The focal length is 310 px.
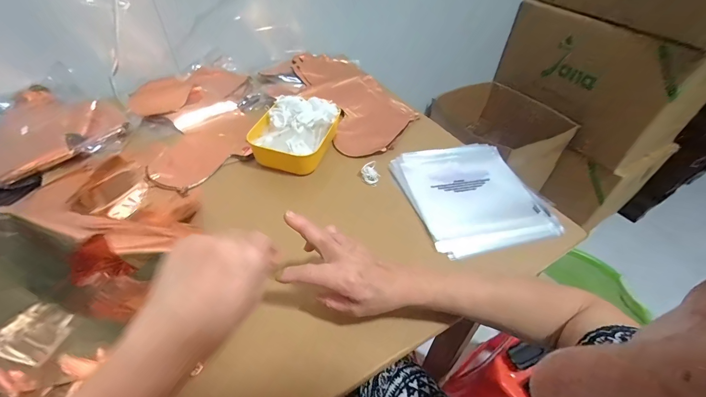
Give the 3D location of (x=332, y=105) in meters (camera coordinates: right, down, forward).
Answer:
(-0.043, -0.192, 0.636)

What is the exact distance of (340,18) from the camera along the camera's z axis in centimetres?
104.4

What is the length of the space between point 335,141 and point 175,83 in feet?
1.434

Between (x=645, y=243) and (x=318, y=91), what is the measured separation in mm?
2143

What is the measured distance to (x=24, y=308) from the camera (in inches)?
13.26

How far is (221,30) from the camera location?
86.2 centimetres

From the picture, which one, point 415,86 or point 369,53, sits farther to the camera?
point 415,86

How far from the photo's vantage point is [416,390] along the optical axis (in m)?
0.521

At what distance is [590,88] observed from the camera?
1258mm

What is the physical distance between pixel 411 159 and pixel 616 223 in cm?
190.4

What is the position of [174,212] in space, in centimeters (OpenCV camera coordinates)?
(-29.7, 2.3, 51.3)

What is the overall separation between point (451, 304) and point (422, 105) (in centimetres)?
119.5

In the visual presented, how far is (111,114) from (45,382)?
51.1 cm

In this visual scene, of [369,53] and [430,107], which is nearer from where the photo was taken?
[369,53]

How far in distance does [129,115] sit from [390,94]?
1.969 feet

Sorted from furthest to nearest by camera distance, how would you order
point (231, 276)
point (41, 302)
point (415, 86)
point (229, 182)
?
1. point (415, 86)
2. point (229, 182)
3. point (41, 302)
4. point (231, 276)

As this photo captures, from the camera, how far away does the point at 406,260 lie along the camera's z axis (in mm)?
455

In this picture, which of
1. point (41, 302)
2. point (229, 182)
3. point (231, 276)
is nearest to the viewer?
point (231, 276)

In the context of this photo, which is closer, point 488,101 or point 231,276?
point 231,276

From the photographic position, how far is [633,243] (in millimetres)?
1812

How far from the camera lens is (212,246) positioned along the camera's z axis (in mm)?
247

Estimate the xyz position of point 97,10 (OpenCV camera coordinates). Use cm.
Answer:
(-52.6, -38.8, 63.6)

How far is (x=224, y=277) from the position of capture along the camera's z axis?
23.6cm
